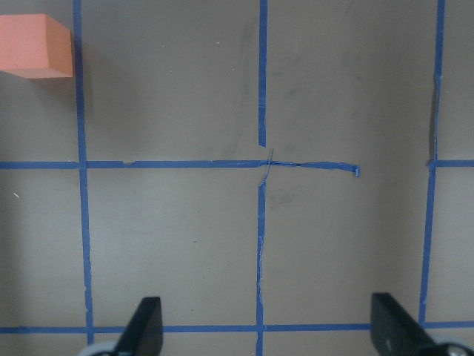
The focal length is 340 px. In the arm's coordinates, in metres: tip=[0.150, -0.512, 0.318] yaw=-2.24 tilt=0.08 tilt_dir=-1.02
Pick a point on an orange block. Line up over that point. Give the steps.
Orange block: at (35, 42)
Where the gripper would land: (243, 213)
Offset right in the picture ~ -0.238 m
Offset up in the picture ~ 0.215 m
Picture right, in the arm's axes = (cos(yaw), sin(yaw)) = (cos(-2.24), sin(-2.24)) = (-0.620, -0.784)
Picture up, in the arm's axes = (-sin(yaw), cos(yaw)) = (0.784, -0.620)
Move = offset right * picture right + offset up * picture up = -0.238 * (-0.620, -0.784) + 0.215 * (0.784, -0.620) = (0.316, 0.053) m
Goal = tip + move = (0.150, -0.512) + (0.316, 0.053) = (0.466, -0.459) m
Length of the move = sqrt(0.316**2 + 0.053**2) = 0.320 m
Lined up before the move (within 0.02 m)? 0.320 >= 0.02, so no
